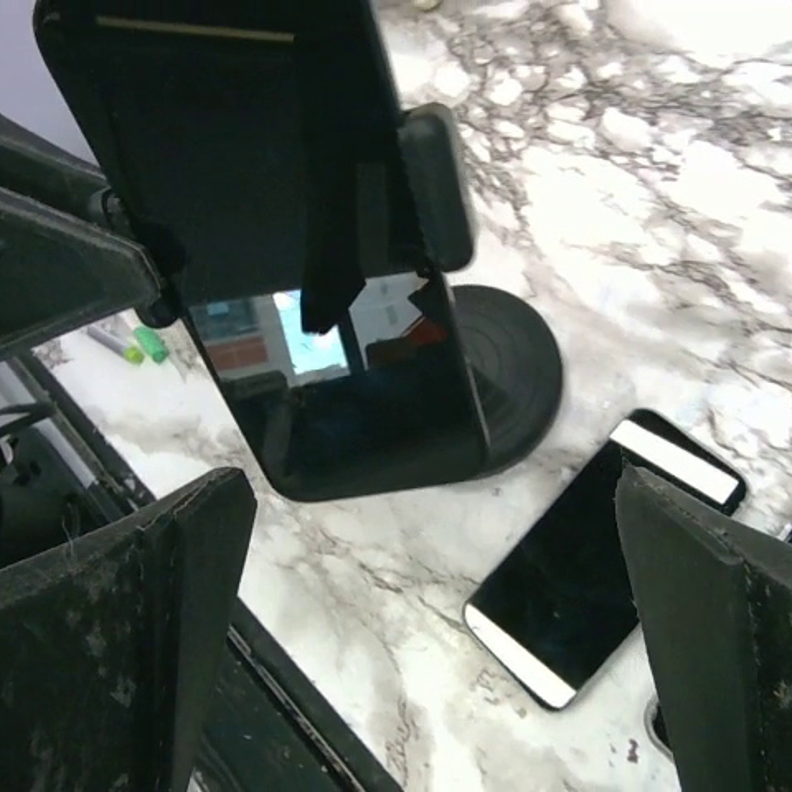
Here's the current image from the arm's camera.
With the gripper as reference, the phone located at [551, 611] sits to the right.
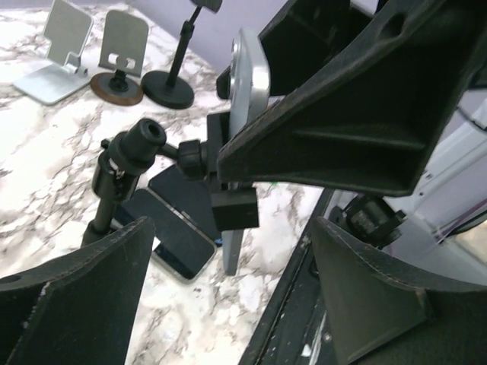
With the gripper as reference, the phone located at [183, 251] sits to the left.
